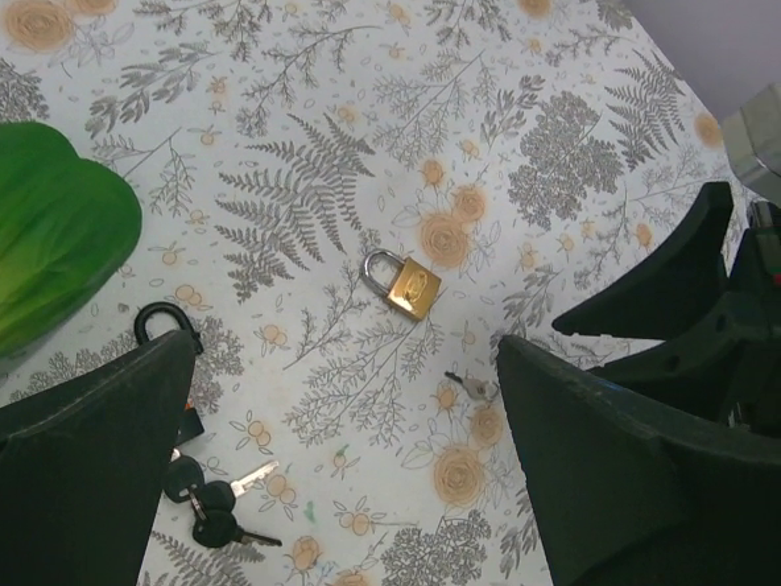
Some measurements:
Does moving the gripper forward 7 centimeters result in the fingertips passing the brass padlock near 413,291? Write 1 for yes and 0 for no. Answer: 0
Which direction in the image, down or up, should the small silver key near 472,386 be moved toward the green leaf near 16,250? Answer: up
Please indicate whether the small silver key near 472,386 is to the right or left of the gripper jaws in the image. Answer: right
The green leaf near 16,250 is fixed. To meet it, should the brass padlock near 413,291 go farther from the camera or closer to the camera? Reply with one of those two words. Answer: closer
